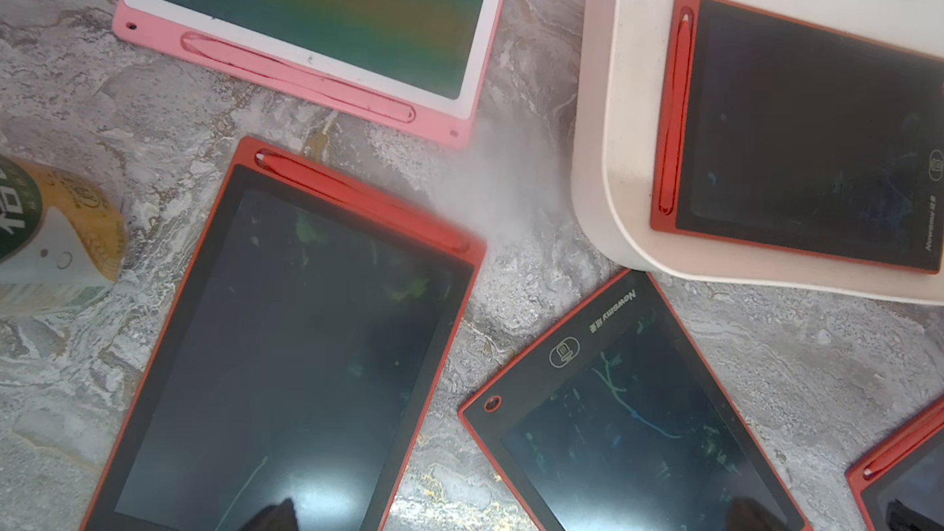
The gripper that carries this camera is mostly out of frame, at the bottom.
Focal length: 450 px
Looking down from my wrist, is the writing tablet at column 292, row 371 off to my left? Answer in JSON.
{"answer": true}
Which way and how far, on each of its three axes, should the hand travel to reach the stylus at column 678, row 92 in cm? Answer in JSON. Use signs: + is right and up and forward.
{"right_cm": 10.5, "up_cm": 5.4, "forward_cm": 23.5}
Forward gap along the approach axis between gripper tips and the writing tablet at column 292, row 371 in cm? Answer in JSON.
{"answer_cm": 13.4}
